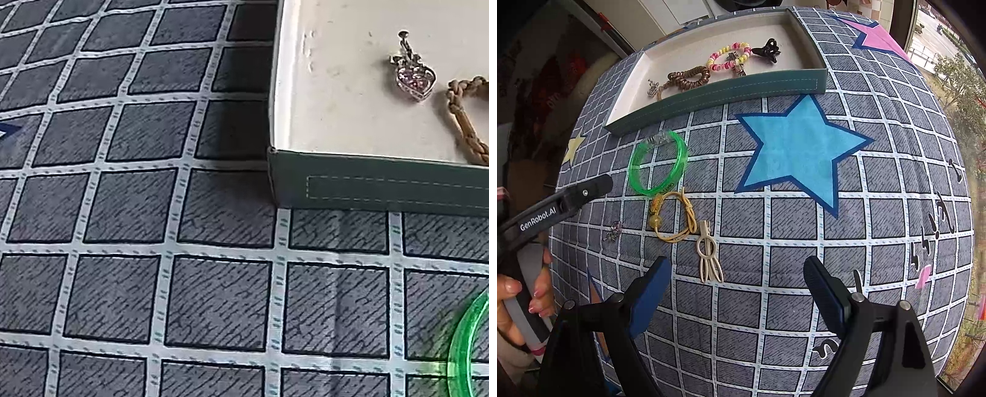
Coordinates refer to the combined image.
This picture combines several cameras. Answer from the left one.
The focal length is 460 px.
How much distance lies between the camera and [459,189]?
151 millimetres

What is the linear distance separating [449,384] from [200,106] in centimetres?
16.0

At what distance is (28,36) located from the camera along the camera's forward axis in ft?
0.905

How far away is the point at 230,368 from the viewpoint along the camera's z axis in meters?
0.151

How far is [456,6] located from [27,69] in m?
0.254

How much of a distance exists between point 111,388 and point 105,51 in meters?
0.183

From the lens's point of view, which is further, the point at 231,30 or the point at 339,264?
the point at 231,30

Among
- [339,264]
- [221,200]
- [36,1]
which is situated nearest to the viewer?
[339,264]

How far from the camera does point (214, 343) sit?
0.155 m

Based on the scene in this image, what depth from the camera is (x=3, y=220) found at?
0.200 metres

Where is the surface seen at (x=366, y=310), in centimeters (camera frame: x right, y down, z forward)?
(4.3, 3.9, 15.4)

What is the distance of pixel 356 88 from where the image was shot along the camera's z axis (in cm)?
20.5

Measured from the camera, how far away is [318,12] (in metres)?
0.239

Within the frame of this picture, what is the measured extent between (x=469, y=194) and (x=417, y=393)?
7.5 centimetres

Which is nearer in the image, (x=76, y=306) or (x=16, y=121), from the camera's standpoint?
(x=76, y=306)

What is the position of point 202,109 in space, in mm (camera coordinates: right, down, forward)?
(-20, -42, 213)

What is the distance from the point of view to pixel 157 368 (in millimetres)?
155
